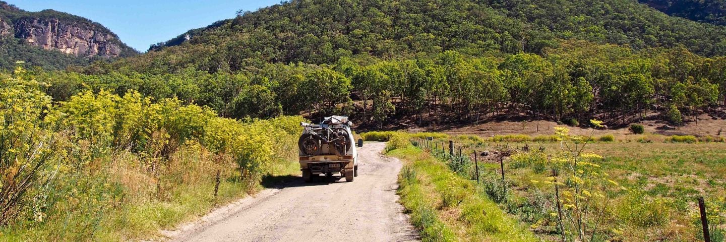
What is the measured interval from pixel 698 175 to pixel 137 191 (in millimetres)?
24571

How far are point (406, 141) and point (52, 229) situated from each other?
3492cm

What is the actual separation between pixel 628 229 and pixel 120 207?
37.3ft

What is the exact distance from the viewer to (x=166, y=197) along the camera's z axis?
33.0 feet

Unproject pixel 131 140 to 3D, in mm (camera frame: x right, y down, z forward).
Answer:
(-6558, 549, 11164)

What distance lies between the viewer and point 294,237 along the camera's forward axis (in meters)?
8.36

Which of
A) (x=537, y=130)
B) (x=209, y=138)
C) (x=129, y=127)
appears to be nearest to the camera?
(x=129, y=127)

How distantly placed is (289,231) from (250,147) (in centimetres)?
577

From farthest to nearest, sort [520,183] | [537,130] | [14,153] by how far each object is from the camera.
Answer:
[537,130] → [520,183] → [14,153]

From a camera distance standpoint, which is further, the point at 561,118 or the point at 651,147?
the point at 561,118

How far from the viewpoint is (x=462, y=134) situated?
210 feet

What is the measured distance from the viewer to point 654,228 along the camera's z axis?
31.1 ft

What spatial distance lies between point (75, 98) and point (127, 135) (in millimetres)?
1748

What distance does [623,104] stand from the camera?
75.3 metres

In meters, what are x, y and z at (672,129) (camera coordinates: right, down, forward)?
(54.31, 1.46, 69.25)

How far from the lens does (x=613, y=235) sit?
29.5 ft

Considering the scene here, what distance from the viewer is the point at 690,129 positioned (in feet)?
227

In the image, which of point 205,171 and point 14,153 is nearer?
point 14,153

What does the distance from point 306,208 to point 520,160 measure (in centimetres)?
1685

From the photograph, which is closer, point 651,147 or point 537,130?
point 651,147

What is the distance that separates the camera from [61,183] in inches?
279

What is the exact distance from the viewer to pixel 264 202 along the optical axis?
12297 millimetres

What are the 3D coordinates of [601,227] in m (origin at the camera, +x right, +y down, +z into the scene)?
(5.83, 2.60, 9.66)
